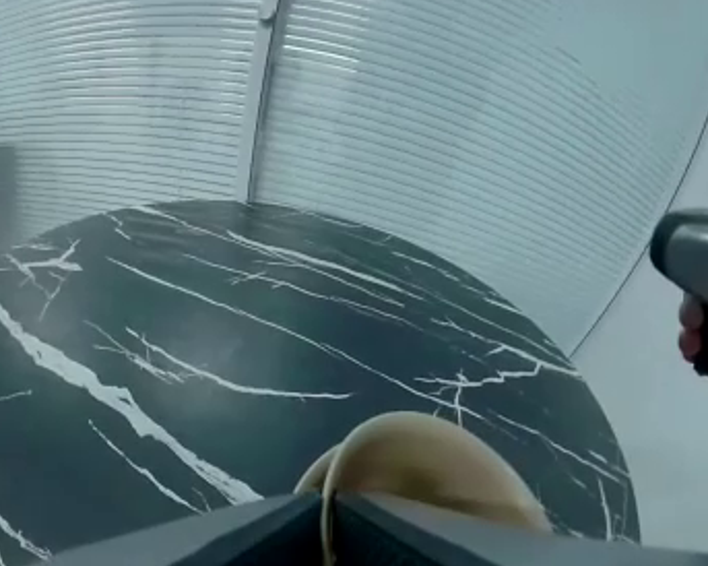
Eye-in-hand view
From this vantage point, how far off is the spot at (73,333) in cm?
about 20.5 centimeters
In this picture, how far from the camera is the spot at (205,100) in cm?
about 60.3 centimeters
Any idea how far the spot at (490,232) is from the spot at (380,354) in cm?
about 59.9 centimeters
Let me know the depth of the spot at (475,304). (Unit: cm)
about 47.2 centimeters
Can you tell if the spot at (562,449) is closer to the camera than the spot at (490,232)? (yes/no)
yes
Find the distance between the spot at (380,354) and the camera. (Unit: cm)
about 30.0 centimeters
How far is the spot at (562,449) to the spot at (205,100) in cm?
about 84.5 centimeters
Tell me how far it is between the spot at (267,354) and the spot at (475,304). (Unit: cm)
about 34.2 centimeters
